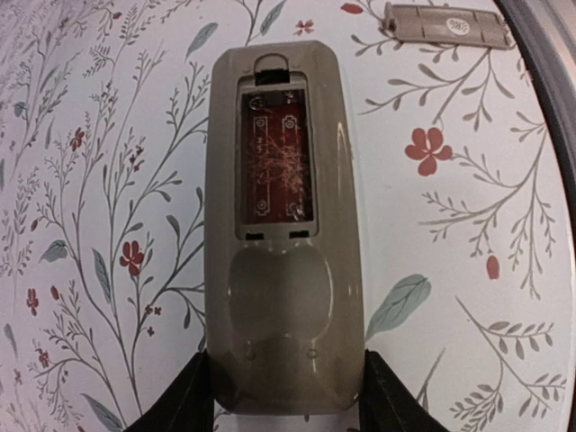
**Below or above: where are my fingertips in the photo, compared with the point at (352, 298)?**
below

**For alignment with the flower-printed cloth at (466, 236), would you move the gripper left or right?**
right

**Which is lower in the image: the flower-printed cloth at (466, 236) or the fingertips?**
the fingertips

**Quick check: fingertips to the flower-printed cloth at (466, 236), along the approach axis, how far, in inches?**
0.8

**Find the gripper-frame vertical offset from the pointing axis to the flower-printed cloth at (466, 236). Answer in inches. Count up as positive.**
1.5

